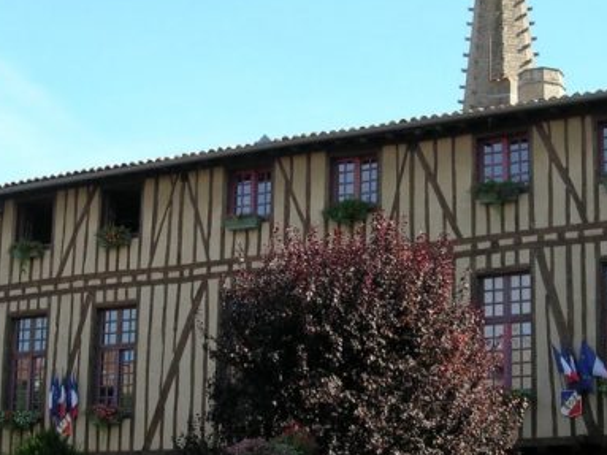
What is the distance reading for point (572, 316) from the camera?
20926 mm

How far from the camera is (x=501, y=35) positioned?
47249mm

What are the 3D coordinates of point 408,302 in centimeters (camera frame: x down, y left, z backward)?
(98, -137, -1832)

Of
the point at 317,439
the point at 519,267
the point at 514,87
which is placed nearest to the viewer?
the point at 317,439

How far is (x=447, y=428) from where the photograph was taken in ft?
59.5

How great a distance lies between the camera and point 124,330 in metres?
25.2

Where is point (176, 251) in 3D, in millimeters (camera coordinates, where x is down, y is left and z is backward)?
(424, 2255, -24931)

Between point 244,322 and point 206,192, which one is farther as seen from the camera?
point 206,192

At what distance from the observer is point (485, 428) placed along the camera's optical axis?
18.6 m

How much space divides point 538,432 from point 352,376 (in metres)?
4.22

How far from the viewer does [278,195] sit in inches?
951

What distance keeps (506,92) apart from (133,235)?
2302cm

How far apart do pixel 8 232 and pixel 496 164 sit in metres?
10.1

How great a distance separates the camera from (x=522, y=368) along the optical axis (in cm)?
2127

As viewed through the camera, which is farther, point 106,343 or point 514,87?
point 514,87

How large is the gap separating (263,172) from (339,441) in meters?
8.01

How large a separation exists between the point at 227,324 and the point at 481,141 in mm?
5903

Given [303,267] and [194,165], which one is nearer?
[303,267]

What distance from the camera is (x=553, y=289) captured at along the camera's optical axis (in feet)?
69.5

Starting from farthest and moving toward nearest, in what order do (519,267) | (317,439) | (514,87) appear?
1. (514,87)
2. (519,267)
3. (317,439)

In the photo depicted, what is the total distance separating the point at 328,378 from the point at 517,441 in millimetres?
4413

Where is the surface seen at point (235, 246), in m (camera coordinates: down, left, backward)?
(0.33, 1.18, -24.33)

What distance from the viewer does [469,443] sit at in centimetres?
1827
